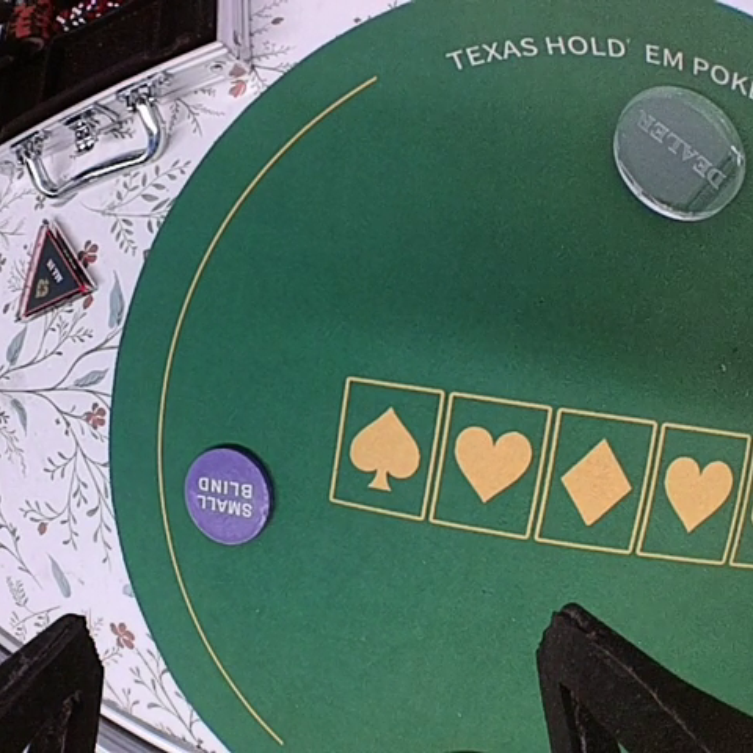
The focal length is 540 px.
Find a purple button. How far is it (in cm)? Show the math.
Pixel: (228, 494)
Endpoints: (229, 449), (229, 545)
Size in the image = 545 - 449 = 96 px
Real size ~ 4.7 cm
Depth = focal length * real size / size in the image = 540 * 4.7 / 96 = 26.4 cm
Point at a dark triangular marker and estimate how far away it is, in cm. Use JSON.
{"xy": [57, 278], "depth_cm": 29.4}
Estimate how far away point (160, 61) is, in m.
0.243
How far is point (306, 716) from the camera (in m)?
0.233
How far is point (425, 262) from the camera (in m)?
0.220
